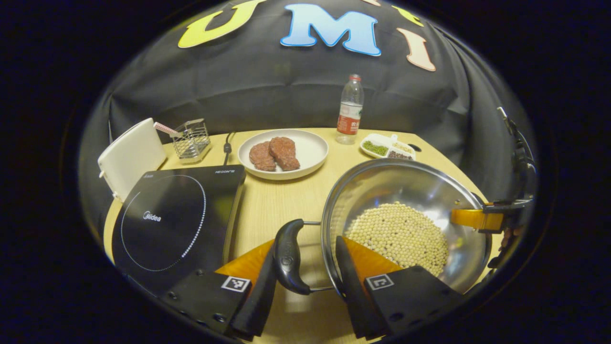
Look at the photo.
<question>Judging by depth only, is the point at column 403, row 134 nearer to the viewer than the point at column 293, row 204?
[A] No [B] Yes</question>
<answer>[A]</answer>
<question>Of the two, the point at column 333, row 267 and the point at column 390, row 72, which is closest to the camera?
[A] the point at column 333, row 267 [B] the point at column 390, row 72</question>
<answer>[A]</answer>
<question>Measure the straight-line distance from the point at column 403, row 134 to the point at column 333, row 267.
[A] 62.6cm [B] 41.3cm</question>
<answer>[A]</answer>
